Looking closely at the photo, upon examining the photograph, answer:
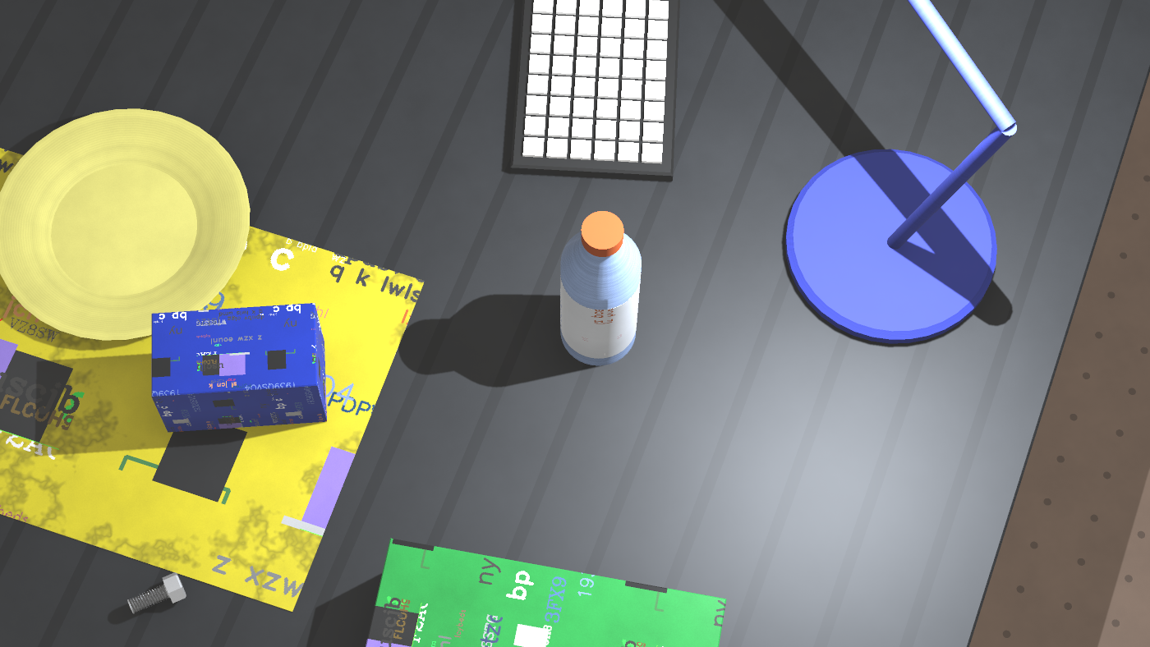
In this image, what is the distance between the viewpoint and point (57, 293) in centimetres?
173.1

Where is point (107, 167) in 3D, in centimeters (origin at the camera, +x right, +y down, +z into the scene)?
(-37.5, -12.5, 178.2)

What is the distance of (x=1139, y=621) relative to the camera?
2.399 m

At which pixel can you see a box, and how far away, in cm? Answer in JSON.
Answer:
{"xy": [238, 367], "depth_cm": 163.7}

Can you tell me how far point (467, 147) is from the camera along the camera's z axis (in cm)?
179.7

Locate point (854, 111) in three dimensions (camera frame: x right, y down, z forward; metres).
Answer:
(0.228, -0.173, 1.812)

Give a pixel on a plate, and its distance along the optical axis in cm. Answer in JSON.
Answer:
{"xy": [121, 222], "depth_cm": 176.2}

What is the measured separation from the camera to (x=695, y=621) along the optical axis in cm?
157.4

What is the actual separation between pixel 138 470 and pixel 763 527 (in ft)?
1.557

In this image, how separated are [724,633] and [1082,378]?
999 mm

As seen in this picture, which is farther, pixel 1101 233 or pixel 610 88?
pixel 1101 233

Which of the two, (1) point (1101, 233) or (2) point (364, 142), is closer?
(2) point (364, 142)

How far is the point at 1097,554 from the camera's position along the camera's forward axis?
7.966ft

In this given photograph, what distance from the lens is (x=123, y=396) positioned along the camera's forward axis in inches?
67.28

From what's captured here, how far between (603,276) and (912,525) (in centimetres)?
31.0

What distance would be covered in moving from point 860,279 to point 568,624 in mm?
372

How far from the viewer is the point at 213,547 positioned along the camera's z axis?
5.453ft

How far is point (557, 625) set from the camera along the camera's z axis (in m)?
1.572

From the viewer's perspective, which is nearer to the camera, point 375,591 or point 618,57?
point 375,591
